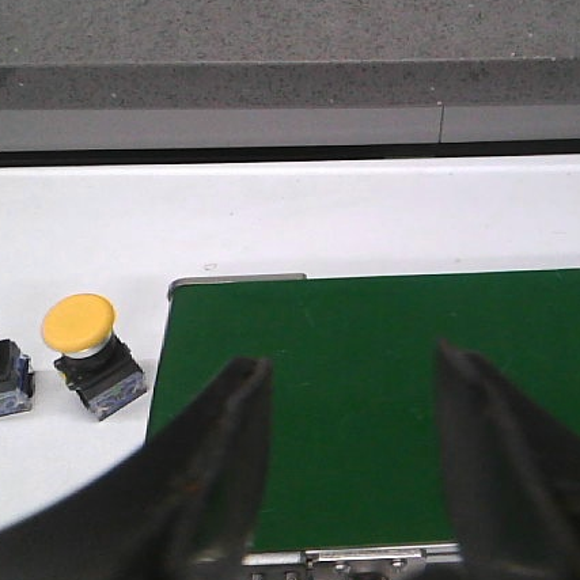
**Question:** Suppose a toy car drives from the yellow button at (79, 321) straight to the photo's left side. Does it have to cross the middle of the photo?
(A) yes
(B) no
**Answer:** B

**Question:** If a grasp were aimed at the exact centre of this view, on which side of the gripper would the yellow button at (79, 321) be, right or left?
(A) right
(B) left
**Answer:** B

